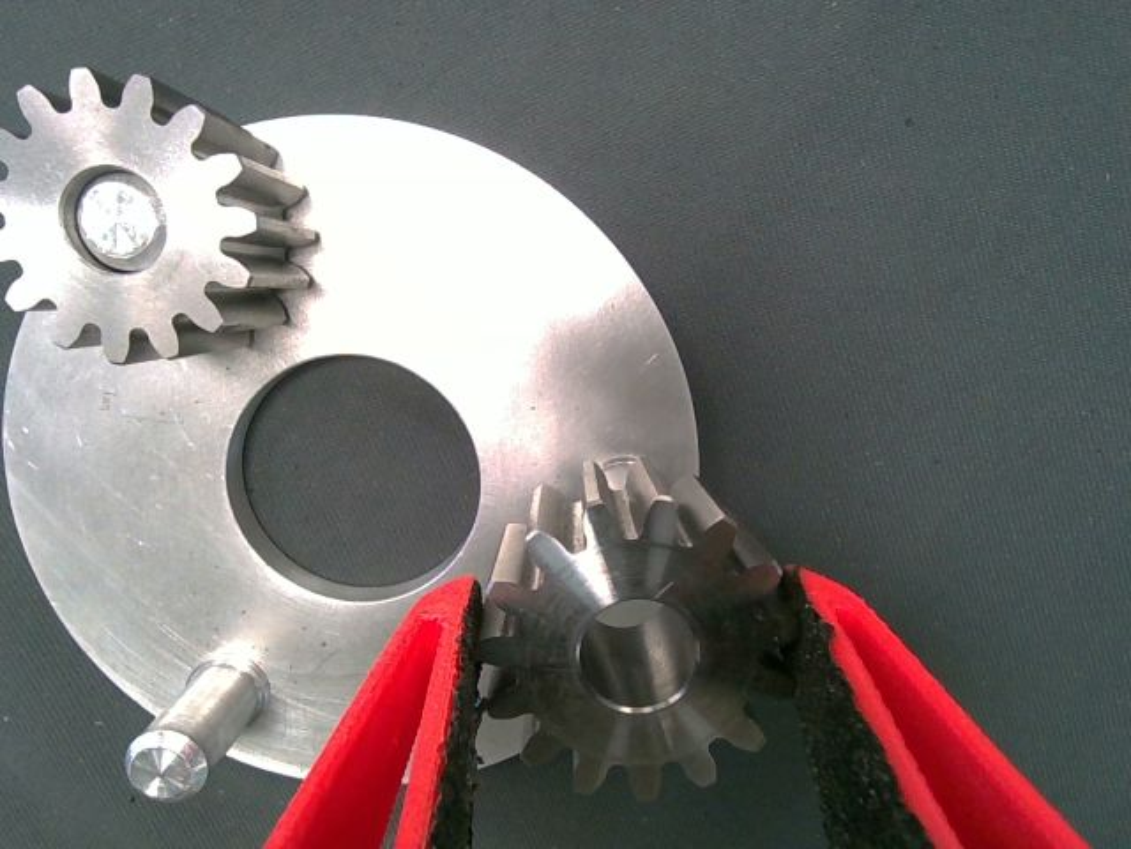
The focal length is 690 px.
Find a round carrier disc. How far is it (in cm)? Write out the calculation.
Pixel: (456, 273)
Endpoints: (61, 616), (583, 214)
Size in pixels = sqrt((583 - 61)^2 + (616 - 214)^2) = 659 px
Physical size ≈ 13.2 cm
Depth = focal length * physical size / size in pixels = 690 * 13.2 / 659 = 13.8 cm
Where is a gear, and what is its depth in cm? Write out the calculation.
Pixel: (147, 229)
Endpoints: (158, 84), (158, 356)
Size in pixels = 356 - 84 = 272 px
Physical size ≈ 3.8 cm
Depth = focal length * physical size / size in pixels = 690 * 3.8 / 272 = 9.6 cm
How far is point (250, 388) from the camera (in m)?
0.129
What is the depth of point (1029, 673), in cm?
15.4
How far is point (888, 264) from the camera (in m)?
0.134
